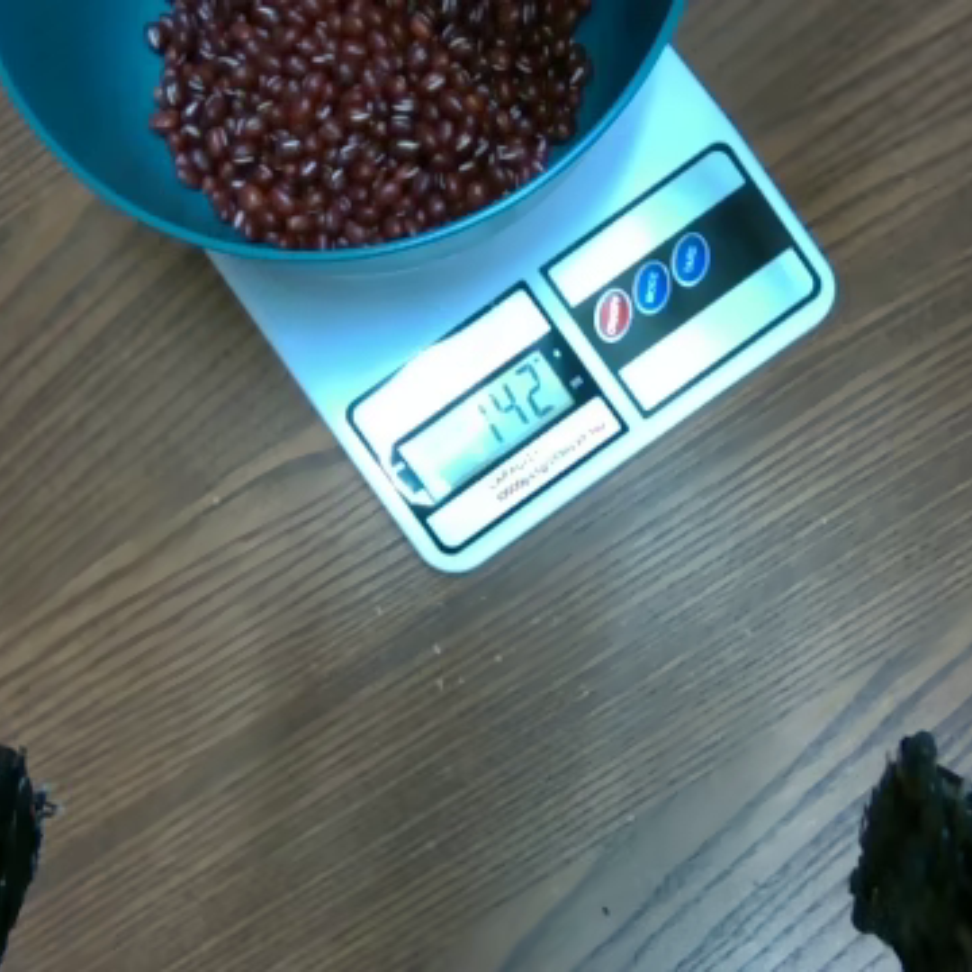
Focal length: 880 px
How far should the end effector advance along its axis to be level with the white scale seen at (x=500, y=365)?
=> 185 millimetres.
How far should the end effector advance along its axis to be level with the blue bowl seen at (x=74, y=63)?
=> 178 millimetres.
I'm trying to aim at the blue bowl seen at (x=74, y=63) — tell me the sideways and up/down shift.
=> Left: 100 millimetres and up: 72 millimetres.
